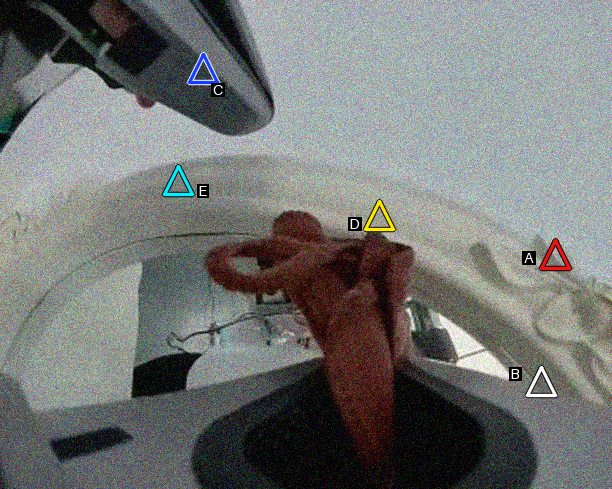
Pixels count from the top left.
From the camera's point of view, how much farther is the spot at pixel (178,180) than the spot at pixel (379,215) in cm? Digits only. 5.9
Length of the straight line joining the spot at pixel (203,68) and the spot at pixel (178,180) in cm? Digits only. 13.1
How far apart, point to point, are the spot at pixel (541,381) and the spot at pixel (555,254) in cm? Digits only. 6.5
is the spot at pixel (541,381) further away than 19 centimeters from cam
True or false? false
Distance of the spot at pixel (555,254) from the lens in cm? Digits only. 8.9
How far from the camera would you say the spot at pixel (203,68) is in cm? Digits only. 7.6
